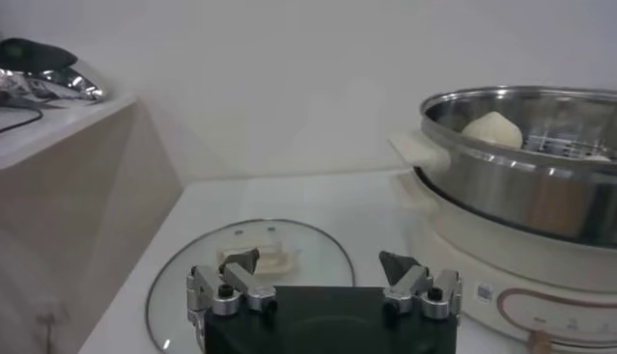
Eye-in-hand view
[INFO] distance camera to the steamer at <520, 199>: 10.7 inches
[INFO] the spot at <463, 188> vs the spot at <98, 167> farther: The spot at <98, 167>
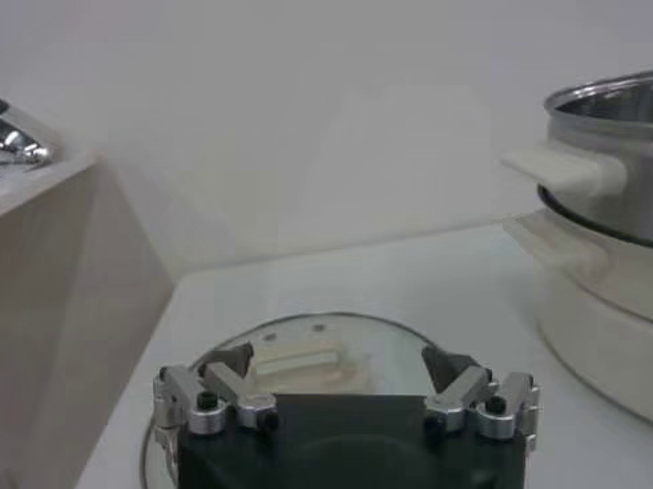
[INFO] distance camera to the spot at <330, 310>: 20.6 inches
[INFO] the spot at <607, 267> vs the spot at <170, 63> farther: The spot at <170, 63>
